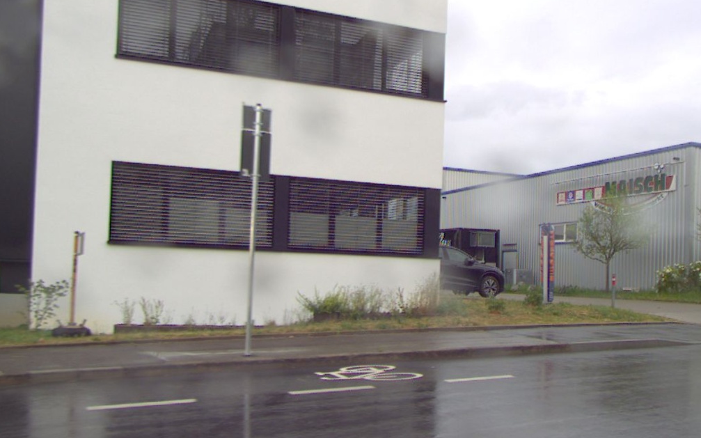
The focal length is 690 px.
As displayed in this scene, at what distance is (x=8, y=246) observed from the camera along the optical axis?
44.7 feet

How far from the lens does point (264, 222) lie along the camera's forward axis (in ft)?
50.7

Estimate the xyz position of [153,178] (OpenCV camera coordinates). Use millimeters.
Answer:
(-4185, -820, 14496)

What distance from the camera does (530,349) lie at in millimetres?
10560

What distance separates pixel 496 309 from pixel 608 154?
20534mm

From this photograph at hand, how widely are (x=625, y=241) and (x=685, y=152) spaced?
4673mm

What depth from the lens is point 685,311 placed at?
17.5 meters

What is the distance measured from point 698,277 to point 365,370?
1995 centimetres

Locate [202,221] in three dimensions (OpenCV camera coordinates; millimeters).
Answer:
(-3235, 65, 14871)

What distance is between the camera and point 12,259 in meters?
13.7

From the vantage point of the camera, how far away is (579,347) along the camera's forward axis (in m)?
11.0

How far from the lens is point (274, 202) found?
50.3ft

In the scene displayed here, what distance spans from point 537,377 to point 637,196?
1575 centimetres

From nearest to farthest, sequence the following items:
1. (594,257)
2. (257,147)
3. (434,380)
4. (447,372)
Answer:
(447,372)
(257,147)
(434,380)
(594,257)

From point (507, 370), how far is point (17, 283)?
8095 mm

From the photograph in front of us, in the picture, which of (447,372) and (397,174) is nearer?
(447,372)

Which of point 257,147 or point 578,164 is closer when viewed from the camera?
point 257,147

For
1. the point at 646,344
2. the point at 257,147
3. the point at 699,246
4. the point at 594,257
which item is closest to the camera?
the point at 257,147

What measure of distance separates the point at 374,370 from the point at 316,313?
4976 millimetres

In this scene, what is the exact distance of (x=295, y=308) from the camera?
13366 mm

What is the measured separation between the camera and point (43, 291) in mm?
11384

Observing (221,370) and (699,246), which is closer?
(221,370)

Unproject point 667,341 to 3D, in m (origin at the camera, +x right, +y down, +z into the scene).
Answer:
(5.51, 2.05, 11.99)
